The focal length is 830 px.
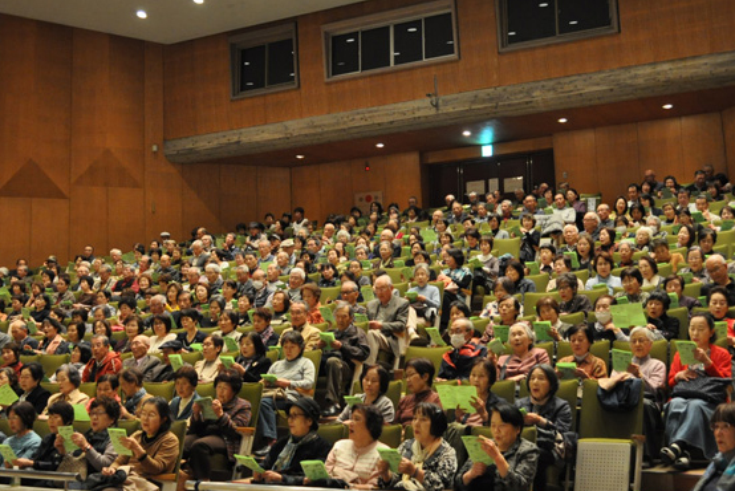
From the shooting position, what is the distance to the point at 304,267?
344 inches

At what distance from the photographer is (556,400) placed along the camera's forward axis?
3.56 m

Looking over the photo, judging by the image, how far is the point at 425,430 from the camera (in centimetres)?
336

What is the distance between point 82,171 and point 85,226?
817mm

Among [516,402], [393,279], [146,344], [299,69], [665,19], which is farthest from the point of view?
[299,69]

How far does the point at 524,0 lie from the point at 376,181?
12.1 feet

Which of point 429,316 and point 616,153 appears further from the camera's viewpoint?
point 616,153

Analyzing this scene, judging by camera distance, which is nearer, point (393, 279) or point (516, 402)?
point (516, 402)

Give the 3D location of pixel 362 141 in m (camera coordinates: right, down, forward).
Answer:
(-0.06, -1.51, 12.16)

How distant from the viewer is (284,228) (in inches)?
473

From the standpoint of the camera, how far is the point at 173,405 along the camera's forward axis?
471cm

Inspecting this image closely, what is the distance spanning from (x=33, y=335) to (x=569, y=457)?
5954 mm

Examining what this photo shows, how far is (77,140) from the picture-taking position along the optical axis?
499 inches

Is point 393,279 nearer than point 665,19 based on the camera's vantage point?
Yes

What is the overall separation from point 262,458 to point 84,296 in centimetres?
554

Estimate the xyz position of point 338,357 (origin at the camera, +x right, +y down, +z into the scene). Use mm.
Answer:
(-175, 693, 5134)

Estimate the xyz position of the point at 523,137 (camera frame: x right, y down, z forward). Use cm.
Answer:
(229, -158, 1219)

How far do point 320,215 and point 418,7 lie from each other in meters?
3.83

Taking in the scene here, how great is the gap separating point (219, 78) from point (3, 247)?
397cm

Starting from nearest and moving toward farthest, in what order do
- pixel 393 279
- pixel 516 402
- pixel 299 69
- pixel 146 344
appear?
pixel 516 402 → pixel 146 344 → pixel 393 279 → pixel 299 69

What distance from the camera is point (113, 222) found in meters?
12.9

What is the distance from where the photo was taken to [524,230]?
317 inches

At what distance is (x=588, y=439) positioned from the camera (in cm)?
348
